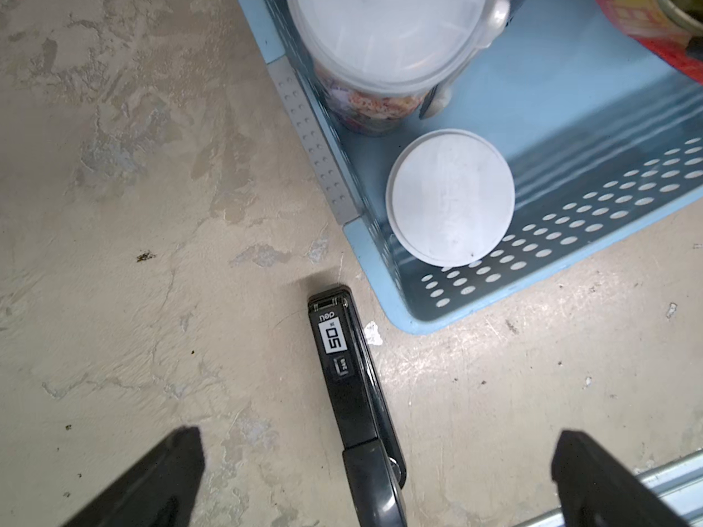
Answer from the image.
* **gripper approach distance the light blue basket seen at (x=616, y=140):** 20 cm.
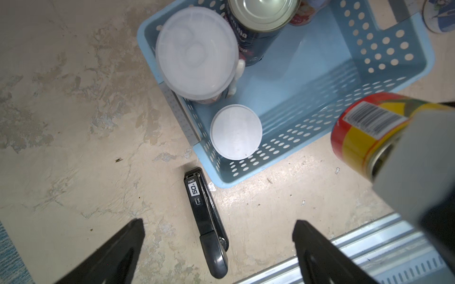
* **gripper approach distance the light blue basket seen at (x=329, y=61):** 23 cm.
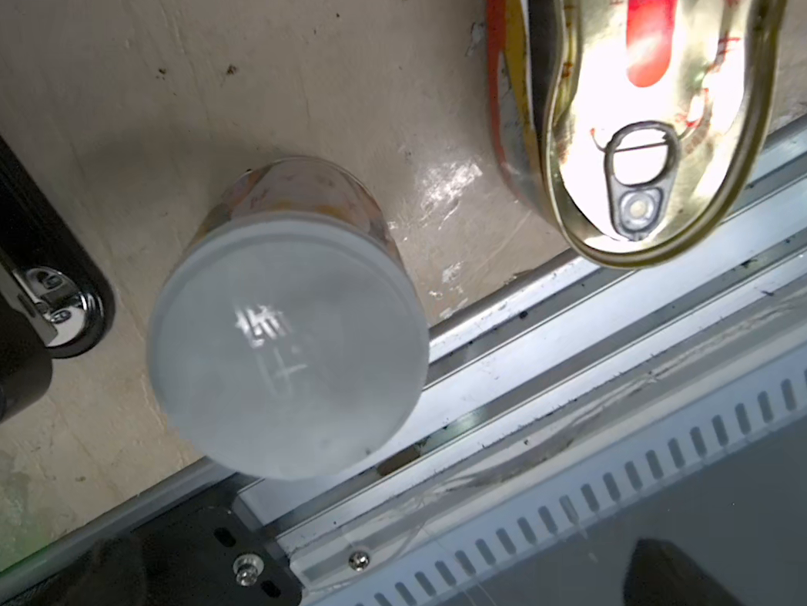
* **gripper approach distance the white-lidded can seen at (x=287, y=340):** 3 cm.
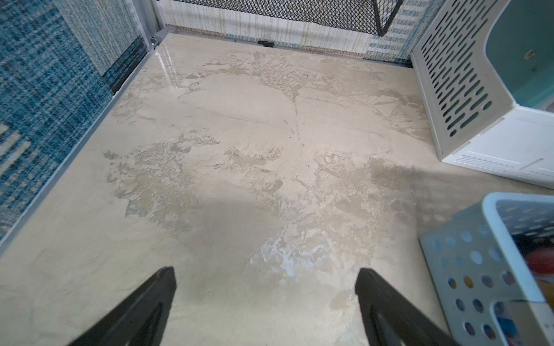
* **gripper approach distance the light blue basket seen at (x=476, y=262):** 4 cm.
